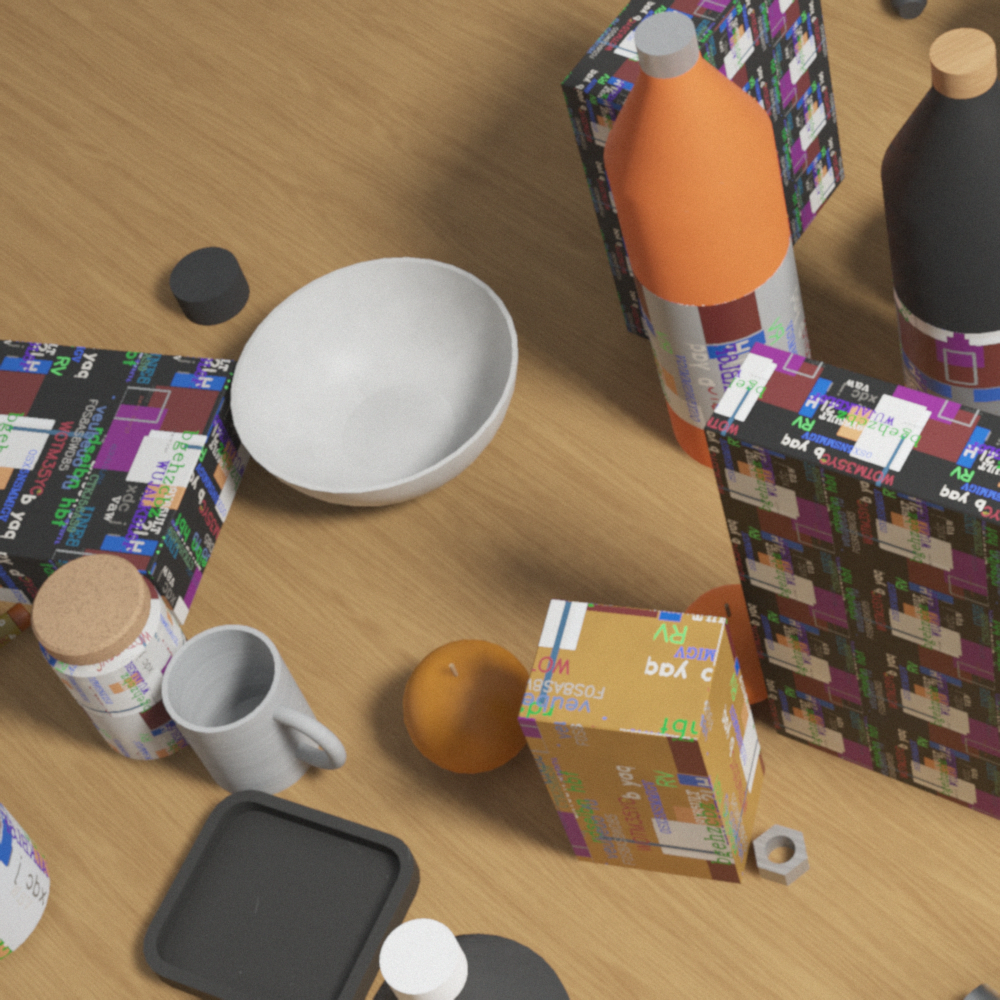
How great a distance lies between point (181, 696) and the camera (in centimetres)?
124.9

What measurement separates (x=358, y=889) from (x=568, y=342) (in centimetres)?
38.3

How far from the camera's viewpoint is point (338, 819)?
1.229 m

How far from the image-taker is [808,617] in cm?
108.8

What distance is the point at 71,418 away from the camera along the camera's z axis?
1380 millimetres

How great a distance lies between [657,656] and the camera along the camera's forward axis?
107.7 centimetres

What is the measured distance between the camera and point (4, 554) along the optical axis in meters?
1.331

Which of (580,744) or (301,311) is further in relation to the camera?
(301,311)

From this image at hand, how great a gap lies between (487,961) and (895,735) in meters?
0.342

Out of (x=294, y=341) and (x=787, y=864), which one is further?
(x=294, y=341)

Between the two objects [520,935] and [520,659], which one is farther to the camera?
[520,659]

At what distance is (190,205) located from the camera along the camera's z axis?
5.084ft

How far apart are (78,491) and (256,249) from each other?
0.249 metres

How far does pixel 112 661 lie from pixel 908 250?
47.3cm

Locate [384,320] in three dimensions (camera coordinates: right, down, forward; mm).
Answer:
(-73, -113, 1412)

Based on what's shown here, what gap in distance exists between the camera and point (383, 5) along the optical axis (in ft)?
5.330

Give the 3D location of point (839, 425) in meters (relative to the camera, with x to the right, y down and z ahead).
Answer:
(0.148, -0.032, 0.978)
